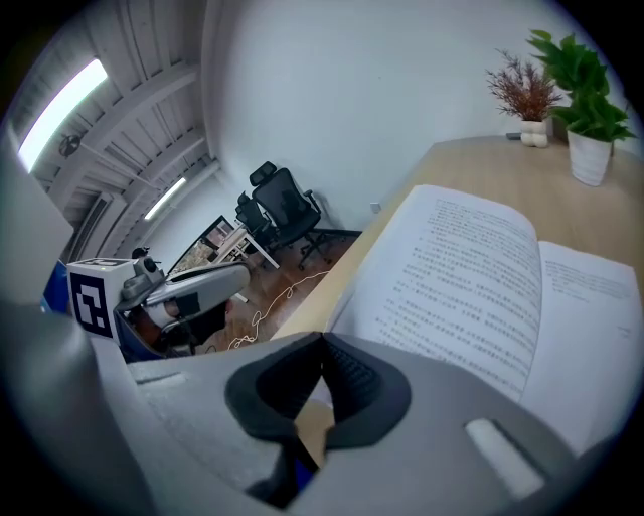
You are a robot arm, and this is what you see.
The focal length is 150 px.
Query: How far does the spot at pixel (x=391, y=137) lie from the point of view of this shot?
Result: 0.67 m.
Query: How far does the camera sit from the spot at pixel (x=352, y=207)?
Result: 1.38 m or so.
Query: How far is the spot at pixel (x=301, y=230) from me, looking through this camera?
Result: It's roughly 1.56 m from the lens.
Query: Estimate depth: the spot at pixel (x=312, y=268).
Result: About 1.83 m.
Query: Where along the depth axis is the spot at pixel (x=253, y=321), counting from the camera?
Result: It's 1.76 m away.
